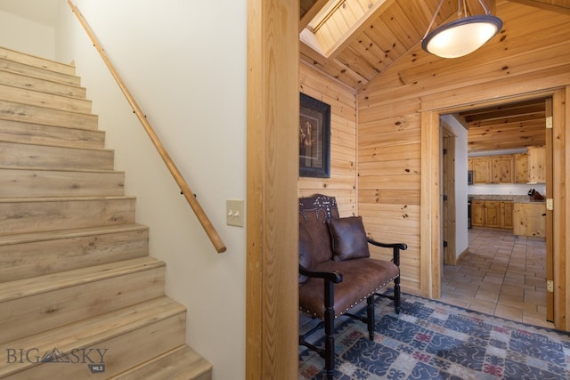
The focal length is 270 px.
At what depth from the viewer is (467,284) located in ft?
11.5

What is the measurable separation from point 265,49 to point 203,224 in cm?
81

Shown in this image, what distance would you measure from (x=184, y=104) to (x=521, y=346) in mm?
3105

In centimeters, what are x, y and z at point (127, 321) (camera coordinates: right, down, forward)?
(-82, 69, 139)

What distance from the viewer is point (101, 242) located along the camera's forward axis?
1708mm

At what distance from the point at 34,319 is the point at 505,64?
411cm

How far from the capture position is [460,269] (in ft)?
13.7

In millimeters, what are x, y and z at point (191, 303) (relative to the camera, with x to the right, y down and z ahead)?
(-528, 642, 1507)

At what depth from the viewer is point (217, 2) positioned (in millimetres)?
1293

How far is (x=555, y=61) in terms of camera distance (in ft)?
7.93

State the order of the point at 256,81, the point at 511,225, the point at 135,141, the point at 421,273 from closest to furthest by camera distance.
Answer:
the point at 256,81
the point at 135,141
the point at 421,273
the point at 511,225

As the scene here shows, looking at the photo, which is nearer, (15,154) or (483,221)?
(15,154)

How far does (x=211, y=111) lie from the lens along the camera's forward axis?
1.35 metres

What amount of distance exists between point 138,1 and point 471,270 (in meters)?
5.26

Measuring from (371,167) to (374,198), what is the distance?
16.5 inches

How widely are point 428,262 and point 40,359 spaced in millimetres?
3346

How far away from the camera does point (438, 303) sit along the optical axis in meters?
2.95

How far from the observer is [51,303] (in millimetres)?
1323

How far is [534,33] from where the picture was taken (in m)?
2.53

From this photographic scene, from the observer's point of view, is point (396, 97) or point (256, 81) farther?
point (396, 97)

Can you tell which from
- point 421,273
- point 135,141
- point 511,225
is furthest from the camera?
point 511,225

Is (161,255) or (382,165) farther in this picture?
(382,165)

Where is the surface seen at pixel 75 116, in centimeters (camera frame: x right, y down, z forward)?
(-203, -72, 258)
